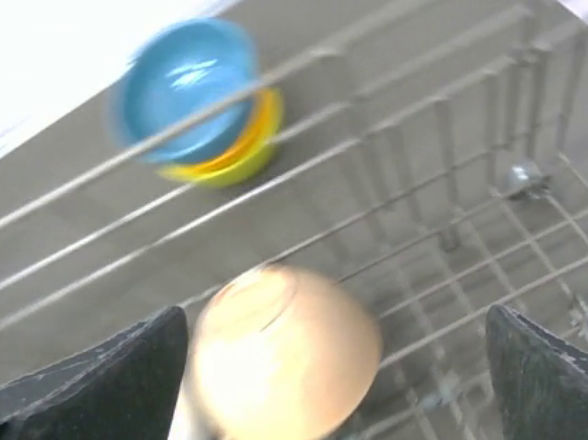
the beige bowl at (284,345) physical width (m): 0.11
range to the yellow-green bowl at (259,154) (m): 0.44
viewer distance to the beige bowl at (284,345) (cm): 30
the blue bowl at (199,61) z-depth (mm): 438
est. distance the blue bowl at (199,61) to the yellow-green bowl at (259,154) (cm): 9
